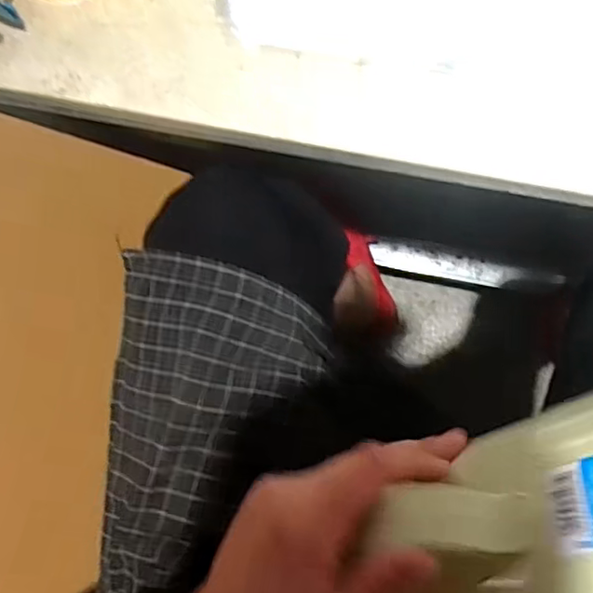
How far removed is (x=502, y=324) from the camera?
998 millimetres

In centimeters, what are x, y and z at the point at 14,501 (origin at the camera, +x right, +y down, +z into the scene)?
(-20.4, 14.9, 46.6)

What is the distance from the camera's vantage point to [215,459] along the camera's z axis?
1.319ft

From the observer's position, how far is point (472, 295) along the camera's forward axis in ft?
3.302

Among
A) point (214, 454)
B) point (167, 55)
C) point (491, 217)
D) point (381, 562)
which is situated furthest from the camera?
point (491, 217)

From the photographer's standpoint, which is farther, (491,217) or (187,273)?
(491,217)

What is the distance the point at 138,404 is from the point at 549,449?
0.874 ft

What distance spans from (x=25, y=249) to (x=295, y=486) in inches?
11.82

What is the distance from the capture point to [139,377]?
0.414 meters

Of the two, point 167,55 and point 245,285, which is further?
point 167,55

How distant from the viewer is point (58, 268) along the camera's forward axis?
1.615 ft

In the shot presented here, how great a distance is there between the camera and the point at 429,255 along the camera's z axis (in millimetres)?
865

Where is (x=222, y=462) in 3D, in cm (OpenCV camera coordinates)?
(-4.6, 10.8, 40.3)

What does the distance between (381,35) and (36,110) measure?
0.256 meters

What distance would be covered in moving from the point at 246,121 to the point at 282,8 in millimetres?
89

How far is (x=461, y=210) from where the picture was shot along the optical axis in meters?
0.866

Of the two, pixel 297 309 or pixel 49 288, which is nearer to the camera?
pixel 297 309

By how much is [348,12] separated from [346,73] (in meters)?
0.045

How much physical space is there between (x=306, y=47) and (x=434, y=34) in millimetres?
92

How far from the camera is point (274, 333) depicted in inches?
15.89

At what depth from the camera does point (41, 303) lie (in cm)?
47.9

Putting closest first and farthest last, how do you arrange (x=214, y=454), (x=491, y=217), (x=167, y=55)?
(x=214, y=454) → (x=167, y=55) → (x=491, y=217)

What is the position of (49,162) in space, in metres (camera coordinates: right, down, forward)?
(-0.183, -0.101, 0.476)
